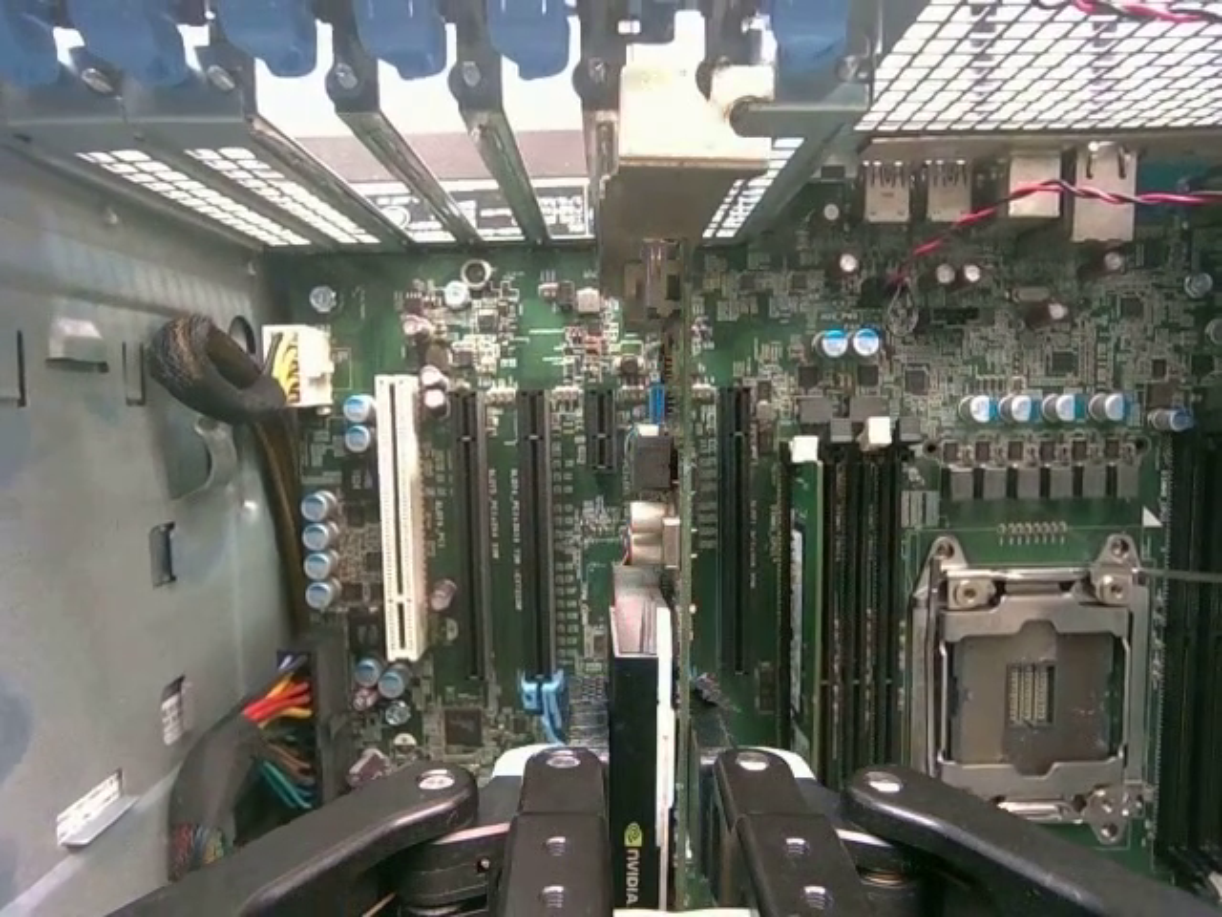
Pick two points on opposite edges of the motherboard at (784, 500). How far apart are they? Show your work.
True span ≈ 27.6 cm
Opposite edges: (302, 449), (1169, 541)
Span in the image = √((1169 - 302)² + (541 - 449)²) = 872 px
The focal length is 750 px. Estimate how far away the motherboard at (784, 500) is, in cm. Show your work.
Distance from the camera = focal length × true span / span in the image = 750 × 27.6 / 872 = 23.7 cm
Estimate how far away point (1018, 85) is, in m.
0.163
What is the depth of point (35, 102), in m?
0.122
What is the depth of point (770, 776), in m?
0.105
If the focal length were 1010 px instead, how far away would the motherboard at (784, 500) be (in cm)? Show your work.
Distance from the camera = focal length × true span / span in the image = 1010 × 27.6 / 872 = 32.0 cm
